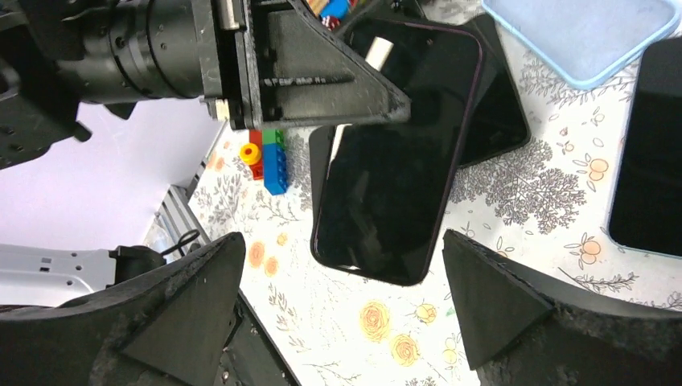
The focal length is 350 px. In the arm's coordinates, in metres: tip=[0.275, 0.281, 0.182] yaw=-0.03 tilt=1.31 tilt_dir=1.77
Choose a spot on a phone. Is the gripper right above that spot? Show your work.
Phone: at (645, 224)
Going straight down, the gripper lands at: (427, 262)
Offset right in the picture ~ 0.103 m
Offset up in the picture ~ 0.024 m
Picture right, in the arm's axes = (cos(yaw), sin(yaw)) = (cos(-0.03), sin(-0.03)) = (1.000, -0.030)
Picture up, in the arm's axes = (-sin(yaw), cos(yaw)) = (0.030, 1.000)
Move = offset right * picture right + offset up * picture up = 0.103 * (1.000, -0.030) + 0.024 * (0.030, 1.000) = (0.104, 0.021) m
New position = tip + move = (0.275, 0.281) + (0.104, 0.021) = (0.379, 0.302) m
Distance to move = sqrt(0.104**2 + 0.021**2) = 0.106 m
Lined up (within 0.02 m)? 0.106 >= 0.02, so no
